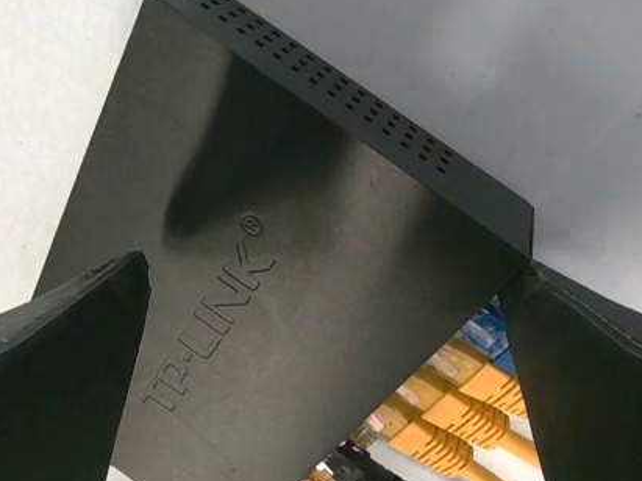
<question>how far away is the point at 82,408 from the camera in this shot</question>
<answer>About 4.4 in</answer>
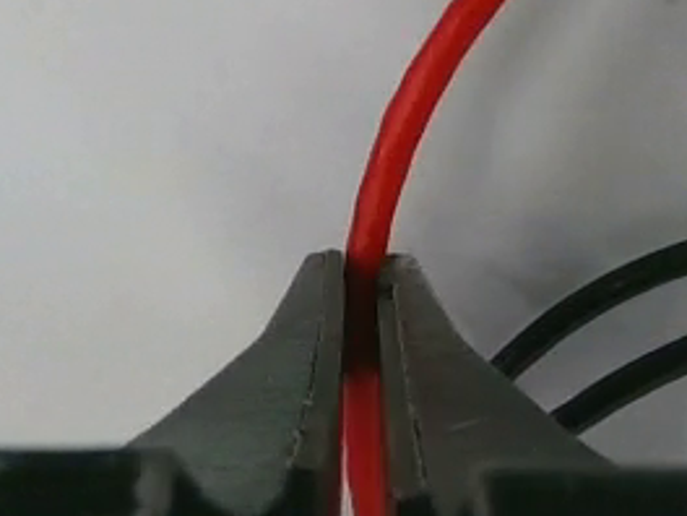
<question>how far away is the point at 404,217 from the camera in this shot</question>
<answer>About 6.5 in</answer>
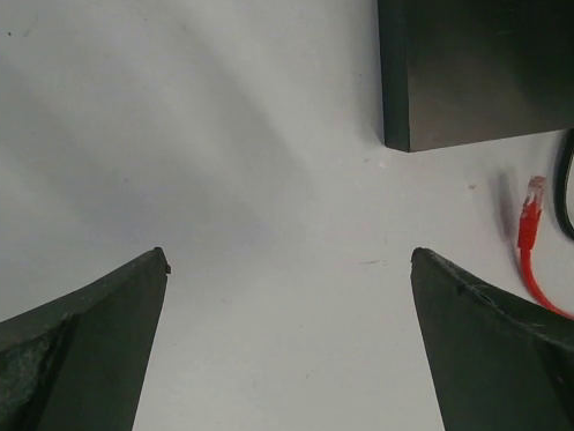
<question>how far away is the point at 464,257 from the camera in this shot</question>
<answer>About 10.2 in</answer>
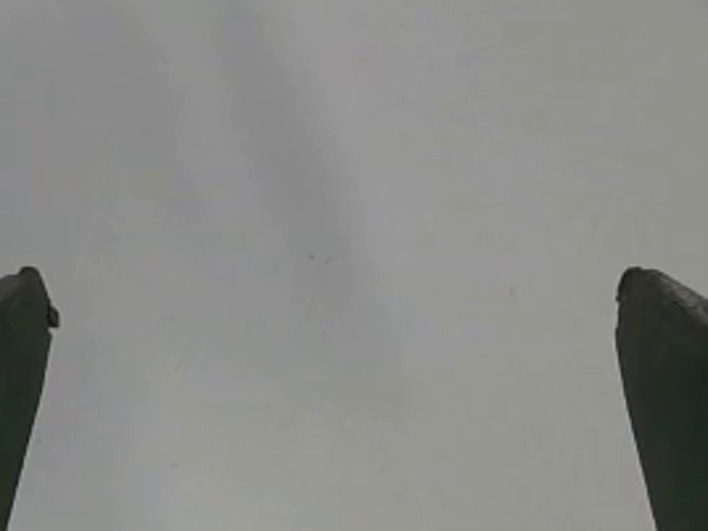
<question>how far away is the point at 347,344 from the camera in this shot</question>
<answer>About 12.5 in</answer>
